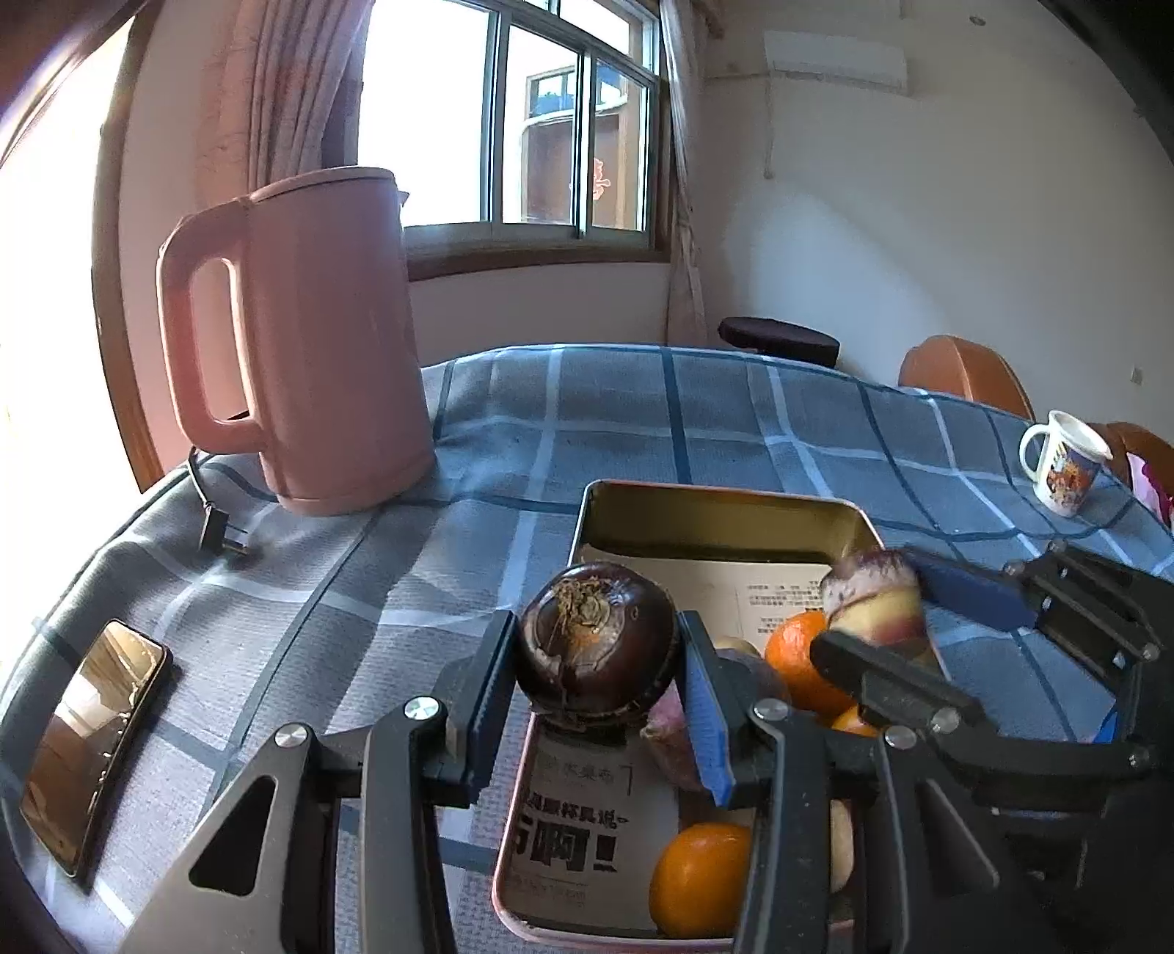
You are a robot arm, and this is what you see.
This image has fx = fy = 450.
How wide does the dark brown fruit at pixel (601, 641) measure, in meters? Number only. 0.040
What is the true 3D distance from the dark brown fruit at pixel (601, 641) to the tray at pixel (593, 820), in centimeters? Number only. 7.6
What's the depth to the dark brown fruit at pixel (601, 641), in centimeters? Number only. 10.1
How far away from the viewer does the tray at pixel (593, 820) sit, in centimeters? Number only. 12.3
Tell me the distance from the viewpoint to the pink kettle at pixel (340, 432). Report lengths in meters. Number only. 0.258
